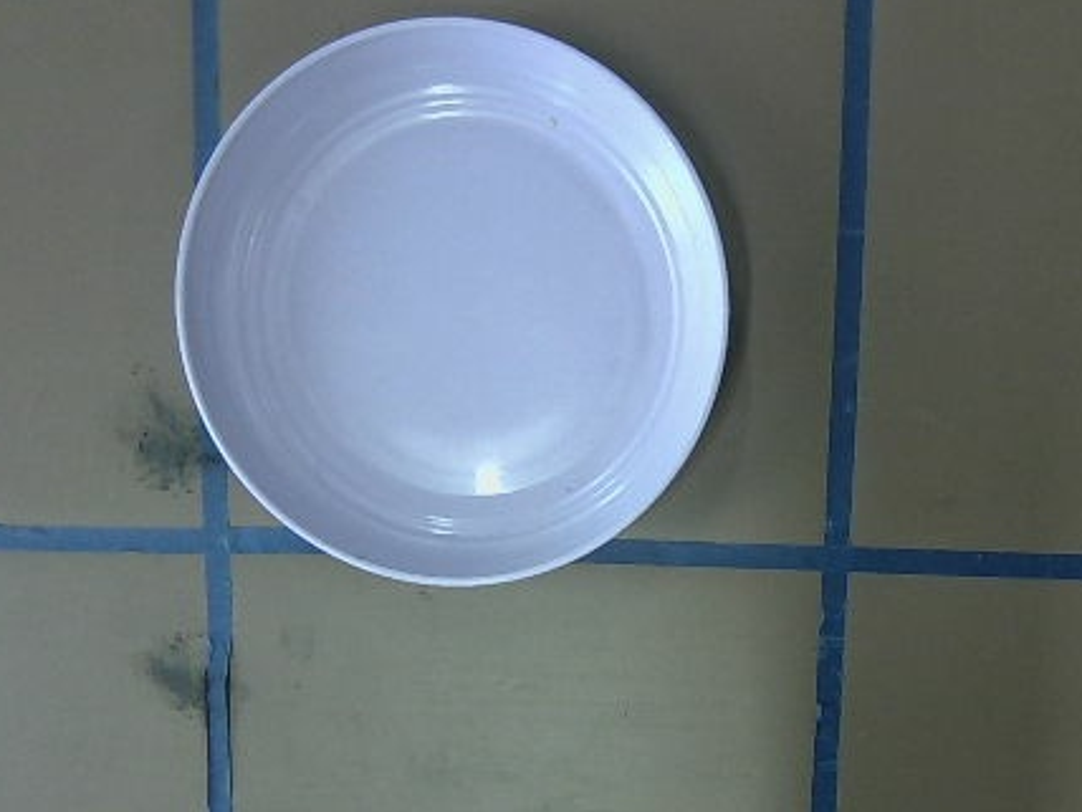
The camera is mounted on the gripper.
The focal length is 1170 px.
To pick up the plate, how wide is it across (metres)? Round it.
0.20 metres
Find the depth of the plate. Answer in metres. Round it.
0.44 metres
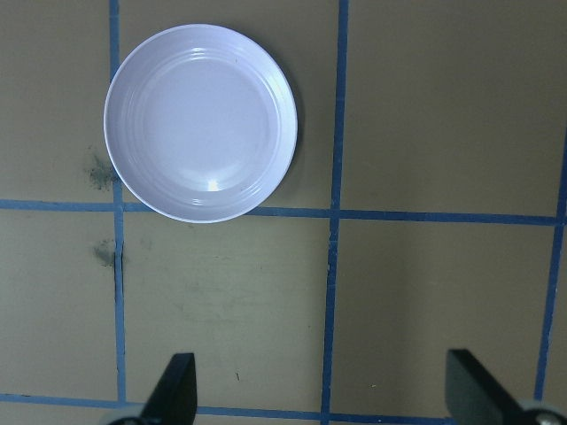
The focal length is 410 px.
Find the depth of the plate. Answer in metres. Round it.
0.44 metres
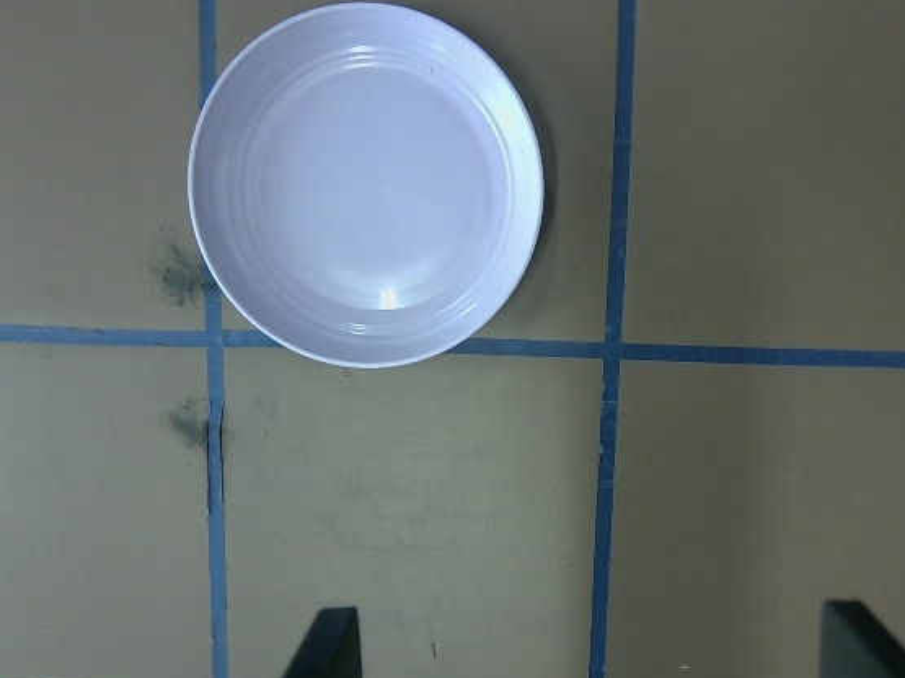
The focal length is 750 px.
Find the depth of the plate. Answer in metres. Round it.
0.44 metres
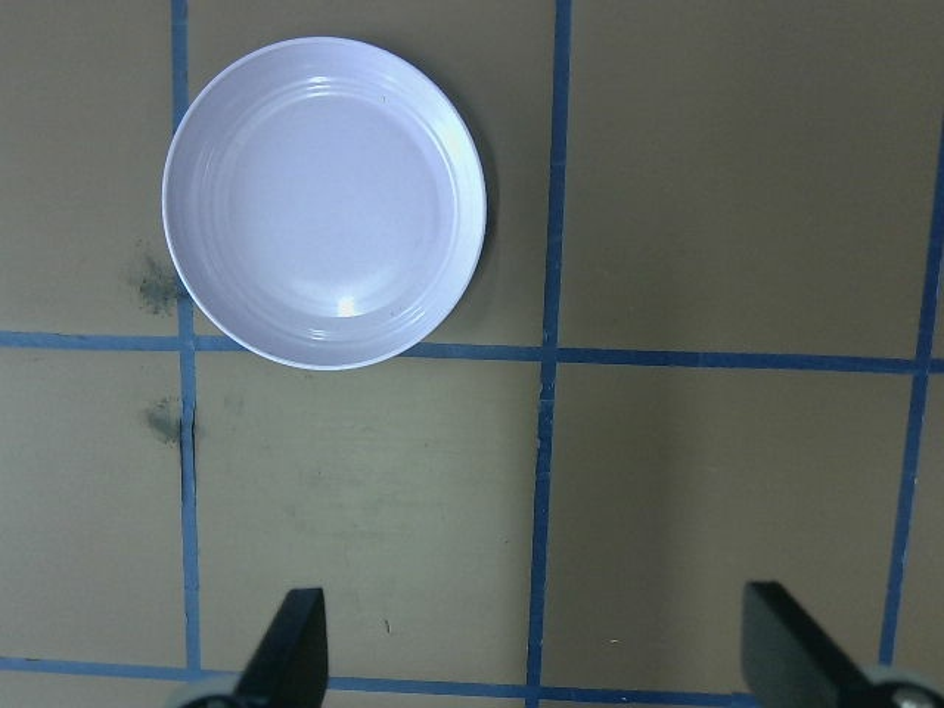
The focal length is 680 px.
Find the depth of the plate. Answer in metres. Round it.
0.43 metres
